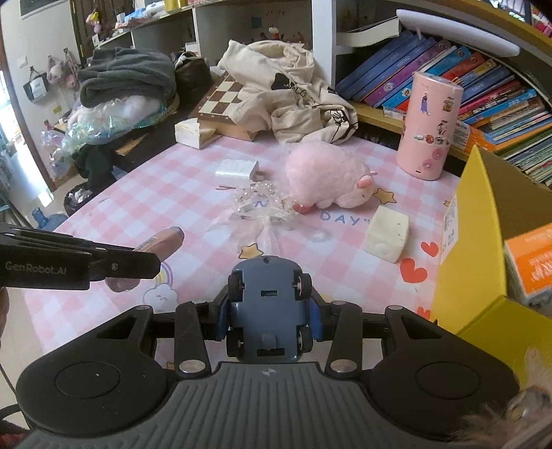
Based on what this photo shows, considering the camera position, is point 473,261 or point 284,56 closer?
point 473,261

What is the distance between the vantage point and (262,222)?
1.012 ft

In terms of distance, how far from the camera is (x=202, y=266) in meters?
0.267

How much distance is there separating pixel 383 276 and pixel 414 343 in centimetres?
20.3

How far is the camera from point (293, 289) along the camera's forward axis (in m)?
0.121

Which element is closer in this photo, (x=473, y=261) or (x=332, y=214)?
(x=473, y=261)

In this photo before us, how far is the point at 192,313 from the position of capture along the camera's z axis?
0.284 feet

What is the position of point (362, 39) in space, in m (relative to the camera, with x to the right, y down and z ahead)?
(0.178, -0.356, 0.359)

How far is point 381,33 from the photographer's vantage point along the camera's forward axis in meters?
0.331

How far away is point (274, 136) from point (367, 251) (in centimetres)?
30.0

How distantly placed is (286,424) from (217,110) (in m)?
0.504

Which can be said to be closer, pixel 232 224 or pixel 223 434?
pixel 223 434

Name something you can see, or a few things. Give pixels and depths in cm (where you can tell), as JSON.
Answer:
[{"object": "blue toy car", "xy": [269, 304], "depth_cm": 11.7}, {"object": "orange carton", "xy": [531, 266]}, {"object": "yellow box", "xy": [483, 249], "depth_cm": 13.7}]

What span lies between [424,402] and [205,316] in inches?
3.32

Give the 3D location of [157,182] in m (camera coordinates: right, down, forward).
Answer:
(-0.178, -0.078, 0.385)

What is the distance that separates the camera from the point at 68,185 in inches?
73.96

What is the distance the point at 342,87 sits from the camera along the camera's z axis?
0.495 m

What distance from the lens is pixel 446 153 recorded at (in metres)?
0.325
